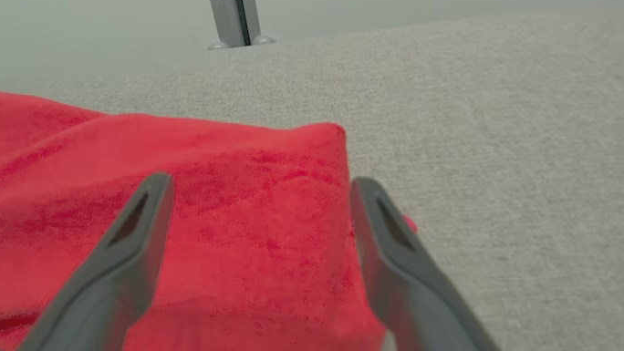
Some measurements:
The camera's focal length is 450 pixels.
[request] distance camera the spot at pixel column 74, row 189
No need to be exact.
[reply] about 7 inches
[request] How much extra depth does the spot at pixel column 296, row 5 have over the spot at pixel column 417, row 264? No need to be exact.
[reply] about 22 inches
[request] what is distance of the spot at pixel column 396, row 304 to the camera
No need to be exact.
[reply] about 3 inches
